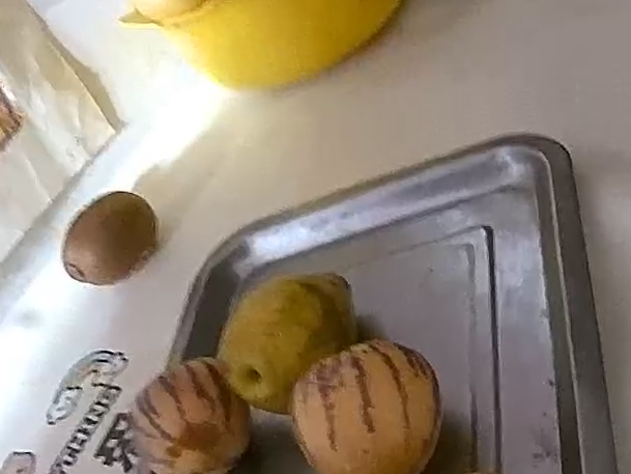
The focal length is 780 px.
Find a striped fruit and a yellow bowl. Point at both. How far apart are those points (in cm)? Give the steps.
Striped fruit: pixel (368, 408), depth ≈ 25.6 cm
Yellow bowl: pixel (270, 28), depth ≈ 46.9 cm
Offset across the image ≈ 22.7 cm
Depth offset = 46.9 - 25.6 = 21.3 cm
Straight-line distance = sqrt(offset across the image^2 + depth offset^2) = sqrt(22.7^2 + 21.3^2) = 31.1 cm
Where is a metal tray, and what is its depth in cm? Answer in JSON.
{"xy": [460, 257], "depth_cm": 34.8}
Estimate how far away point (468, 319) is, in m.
0.322
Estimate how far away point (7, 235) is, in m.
0.492
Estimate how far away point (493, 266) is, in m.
0.337
